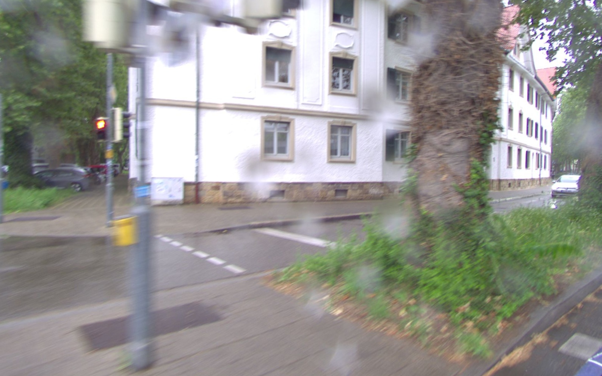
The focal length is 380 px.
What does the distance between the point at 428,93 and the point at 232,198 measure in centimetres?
1136

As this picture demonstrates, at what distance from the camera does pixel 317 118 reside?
1651 cm

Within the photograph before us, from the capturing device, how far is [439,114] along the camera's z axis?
473 cm

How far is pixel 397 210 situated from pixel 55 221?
1049cm

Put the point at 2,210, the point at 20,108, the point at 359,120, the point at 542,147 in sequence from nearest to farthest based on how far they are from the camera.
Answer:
the point at 2,210
the point at 359,120
the point at 20,108
the point at 542,147

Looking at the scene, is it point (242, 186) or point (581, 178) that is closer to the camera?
point (581, 178)

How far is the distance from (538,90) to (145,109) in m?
38.0

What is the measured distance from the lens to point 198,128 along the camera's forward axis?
14588 millimetres

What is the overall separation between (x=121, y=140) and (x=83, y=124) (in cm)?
3201

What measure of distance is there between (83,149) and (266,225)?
4115cm

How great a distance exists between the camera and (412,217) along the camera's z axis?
4.46m

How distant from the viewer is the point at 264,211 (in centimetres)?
1286

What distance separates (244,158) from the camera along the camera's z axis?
1529cm

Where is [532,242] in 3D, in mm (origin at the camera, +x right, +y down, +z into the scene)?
(3969, 895, 6530)

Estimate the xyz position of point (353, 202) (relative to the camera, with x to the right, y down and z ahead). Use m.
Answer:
(2.22, 0.59, 15.93)

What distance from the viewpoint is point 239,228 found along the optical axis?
1025 cm

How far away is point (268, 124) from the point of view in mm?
16164

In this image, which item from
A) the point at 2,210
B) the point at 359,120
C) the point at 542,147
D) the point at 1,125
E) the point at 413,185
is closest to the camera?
the point at 413,185

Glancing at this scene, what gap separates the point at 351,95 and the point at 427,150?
12722 millimetres

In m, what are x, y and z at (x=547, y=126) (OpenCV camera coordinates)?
(27.84, -6.66, 42.58)

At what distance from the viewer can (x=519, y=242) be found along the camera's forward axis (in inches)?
270

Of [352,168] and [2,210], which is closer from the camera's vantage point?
[2,210]
